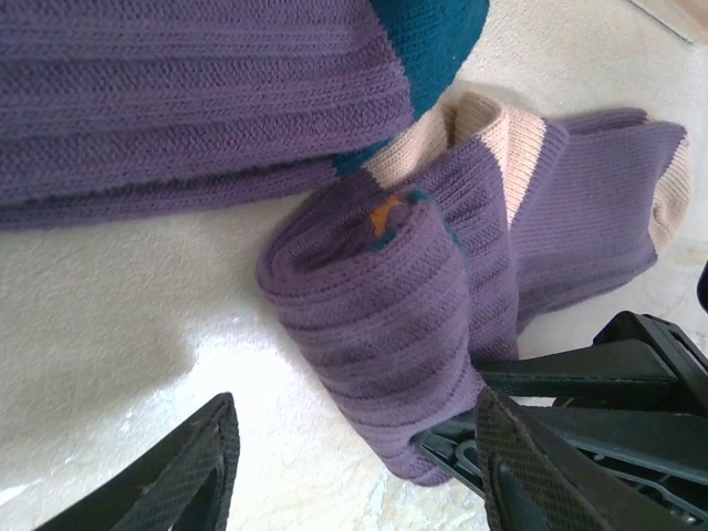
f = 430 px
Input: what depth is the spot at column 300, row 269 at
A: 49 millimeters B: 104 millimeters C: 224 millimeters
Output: B
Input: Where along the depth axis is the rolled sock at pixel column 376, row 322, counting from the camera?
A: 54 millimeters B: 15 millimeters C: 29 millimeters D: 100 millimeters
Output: D
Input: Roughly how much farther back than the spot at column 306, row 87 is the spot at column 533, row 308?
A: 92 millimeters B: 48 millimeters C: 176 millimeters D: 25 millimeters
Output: A
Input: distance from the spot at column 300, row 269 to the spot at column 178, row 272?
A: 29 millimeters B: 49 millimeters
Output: A
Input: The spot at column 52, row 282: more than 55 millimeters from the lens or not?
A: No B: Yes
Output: B
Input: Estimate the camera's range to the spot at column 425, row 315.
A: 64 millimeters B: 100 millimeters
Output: B
